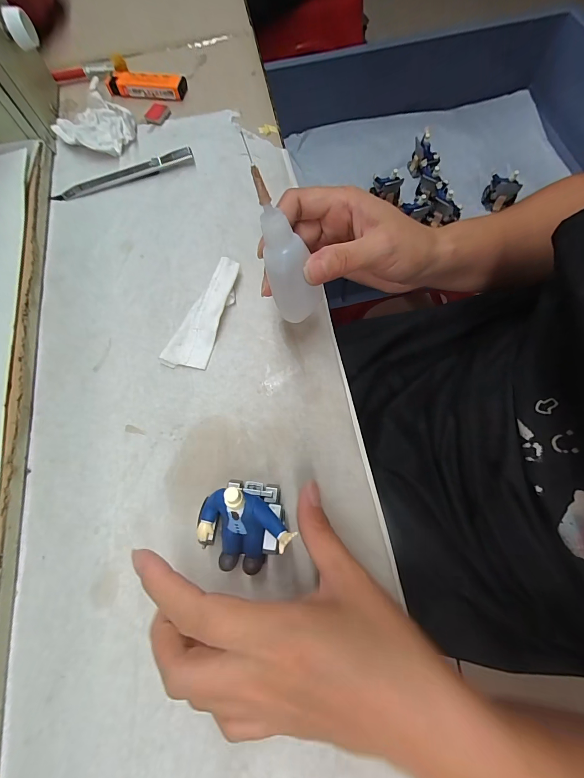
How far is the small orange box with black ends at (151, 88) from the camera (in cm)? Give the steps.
Endpoints: (106, 83), (187, 89)
True span: about 8.4 cm
Apparent span = sqrt((187 - 106)^2 + (89 - 83)^2) = 81 px
Focal length: about 340 px
Distance from the camera = focal length * true span / apparent span = 340 * 8.4 / 81 = 35.3 cm
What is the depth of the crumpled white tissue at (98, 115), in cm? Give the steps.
Endpoints: (87, 96), (136, 138)
True span: about 6.3 cm
Apparent span = sqrt((136 - 87)^2 + (138 - 96)^2) = 65 px
Distance from the camera = focal length * true span / apparent span = 340 * 6.3 / 65 = 33.0 cm
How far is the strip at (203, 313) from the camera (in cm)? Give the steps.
Endpoints: (238, 263), (172, 367)
True span: about 9.4 cm
Apparent span = sqrt((238 - 172)^2 + (367 - 263)^2) = 123 px
Distance from the camera = focal length * true span / apparent span = 340 * 9.4 / 123 = 26.0 cm
